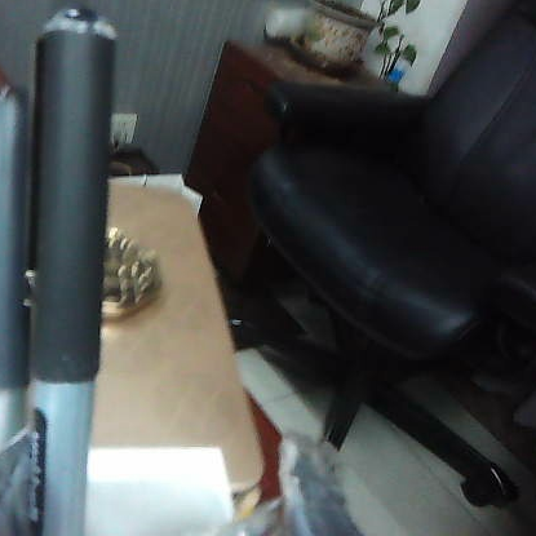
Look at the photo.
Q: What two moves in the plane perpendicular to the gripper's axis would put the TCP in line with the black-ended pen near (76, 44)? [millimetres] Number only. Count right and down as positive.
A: [-10, -61]
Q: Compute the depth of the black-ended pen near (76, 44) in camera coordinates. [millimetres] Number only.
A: 84
